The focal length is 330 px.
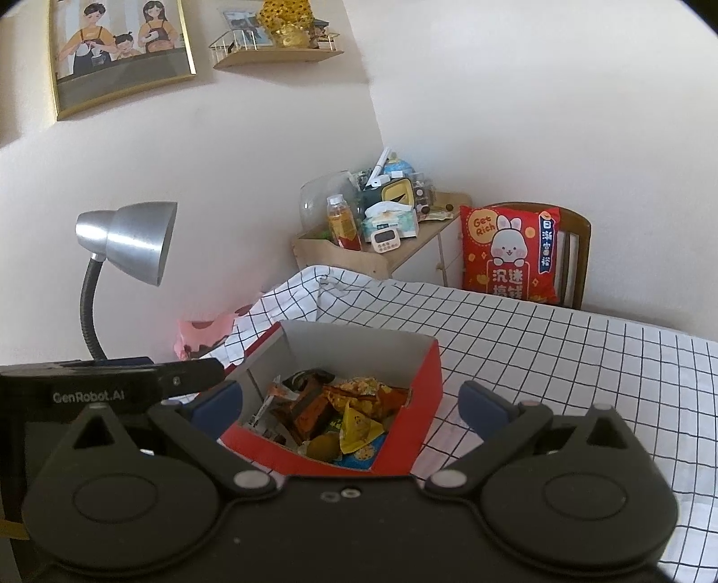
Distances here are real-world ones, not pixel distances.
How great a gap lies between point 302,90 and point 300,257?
57.3cm

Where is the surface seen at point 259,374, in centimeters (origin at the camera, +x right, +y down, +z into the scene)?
(-15.2, 11.2, 52.3)

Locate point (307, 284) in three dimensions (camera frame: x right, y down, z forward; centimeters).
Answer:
(-11.1, -5.0, 81.3)

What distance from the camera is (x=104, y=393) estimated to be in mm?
115

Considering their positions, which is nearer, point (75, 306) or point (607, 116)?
point (75, 306)

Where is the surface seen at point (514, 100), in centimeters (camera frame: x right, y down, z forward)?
(54.4, -69.4, 87.7)

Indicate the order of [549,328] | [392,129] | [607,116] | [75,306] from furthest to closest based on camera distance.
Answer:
[392,129] > [607,116] > [75,306] > [549,328]

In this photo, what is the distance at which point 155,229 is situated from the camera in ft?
1.340

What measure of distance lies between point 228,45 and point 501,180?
3.290ft

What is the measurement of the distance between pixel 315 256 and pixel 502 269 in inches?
24.73

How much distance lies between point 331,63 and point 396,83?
0.268 metres

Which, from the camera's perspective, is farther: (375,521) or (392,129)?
(392,129)

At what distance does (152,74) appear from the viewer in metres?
0.560

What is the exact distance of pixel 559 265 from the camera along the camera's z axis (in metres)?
1.011

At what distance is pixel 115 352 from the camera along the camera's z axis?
2.146 ft

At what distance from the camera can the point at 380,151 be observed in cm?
126.9

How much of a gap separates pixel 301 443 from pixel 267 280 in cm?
64.1

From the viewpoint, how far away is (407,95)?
3.610 ft

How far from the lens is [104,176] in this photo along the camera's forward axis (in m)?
0.569

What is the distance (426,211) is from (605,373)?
2.911 feet

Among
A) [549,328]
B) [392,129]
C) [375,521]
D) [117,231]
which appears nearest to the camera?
[375,521]

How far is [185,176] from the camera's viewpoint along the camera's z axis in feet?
2.383

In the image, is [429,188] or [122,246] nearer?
[122,246]
